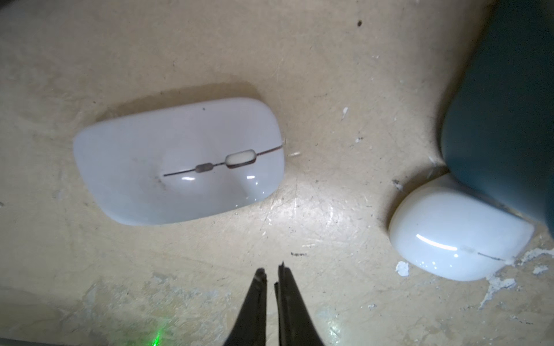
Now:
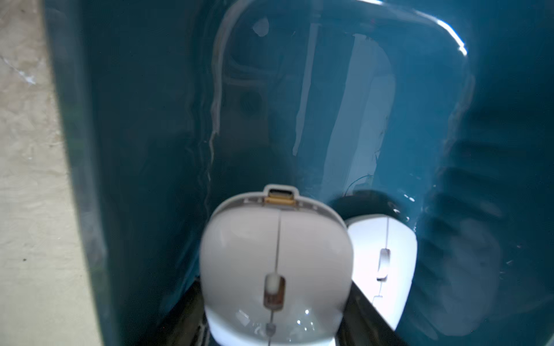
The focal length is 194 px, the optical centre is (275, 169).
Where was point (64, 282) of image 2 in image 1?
[308, 19]
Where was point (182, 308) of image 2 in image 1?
moved
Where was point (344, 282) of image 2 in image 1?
moved
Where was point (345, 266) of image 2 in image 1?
moved
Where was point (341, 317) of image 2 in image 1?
moved
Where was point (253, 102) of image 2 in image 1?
out of view
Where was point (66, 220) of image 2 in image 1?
out of view
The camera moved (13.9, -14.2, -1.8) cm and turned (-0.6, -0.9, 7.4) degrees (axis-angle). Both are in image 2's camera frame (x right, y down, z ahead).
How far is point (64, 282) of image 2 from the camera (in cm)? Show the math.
Same point in image 1: (308, 19)
Lens distortion: small, but non-square pixels can throw off triangulation
Depth ~ 11.9 cm
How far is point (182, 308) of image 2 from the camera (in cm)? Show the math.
Same point in image 1: it moved, so can't triangulate
Depth ~ 6.6 cm
